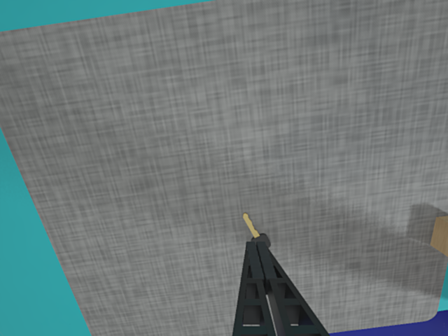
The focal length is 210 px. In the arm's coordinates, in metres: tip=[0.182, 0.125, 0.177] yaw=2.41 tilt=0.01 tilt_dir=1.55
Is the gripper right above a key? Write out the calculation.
Key: pixel (255, 233)
Spot straight below the gripper: (240, 190)
Error right in the picture ~ 0.019 m
Error up in the picture ~ -0.051 m
Picture right, in the arm's axes = (cos(yaw), sin(yaw)) = (cos(2.41), sin(2.41)) = (-0.744, 0.668)
Picture up, in the arm's axes = (-sin(yaw), cos(yaw)) = (-0.668, -0.744)
Move = error right * picture right + error up * picture up = 0.019 * (-0.744, 0.668) + (-0.051) * (-0.668, -0.744) = (0.020, 0.051) m
Goal = tip + move = (0.182, 0.125) + (0.020, 0.051) = (0.202, 0.176) m
Length of the move = sqrt(0.020**2 + 0.051**2) = 0.055 m
Lined up (within 0.02 m)? 0.055 >= 0.02, so no
